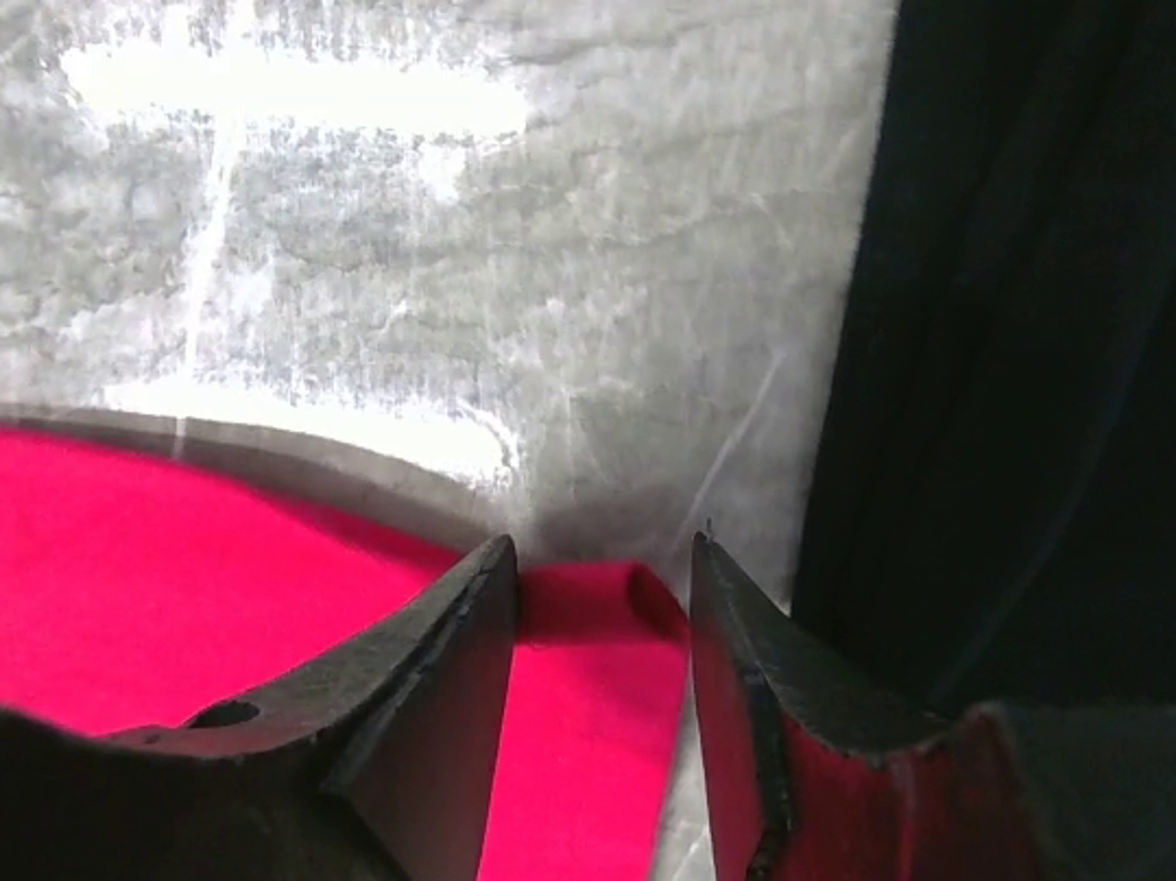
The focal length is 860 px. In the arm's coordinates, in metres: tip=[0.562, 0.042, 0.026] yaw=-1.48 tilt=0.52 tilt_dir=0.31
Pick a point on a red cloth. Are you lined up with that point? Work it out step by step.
Red cloth: pixel (105, 589)
Where the gripper would land: (600, 557)
Gap right in the image ≈ -0.103 m
Gap up in the image ≈ -0.017 m
Image right, in the arm's axes = (cos(yaw), sin(yaw)) = (cos(-1.48), sin(-1.48)) = (0.091, -0.996)
Image up, in the arm's axes = (-sin(yaw), cos(yaw)) = (0.996, 0.091)
Move = gap right · image right + gap up · image up = -0.103 · (0.091, -0.996) + (-0.017) · (0.996, 0.091) = (-0.026, 0.101) m
Target = tip + move = (0.562, 0.042) + (-0.026, 0.101) = (0.536, 0.143) m
Distance to move = √((-0.026)² + 0.101²) = 0.104 m
Lined up (within 0.02 m)? 0.104 ≥ 0.02, so no
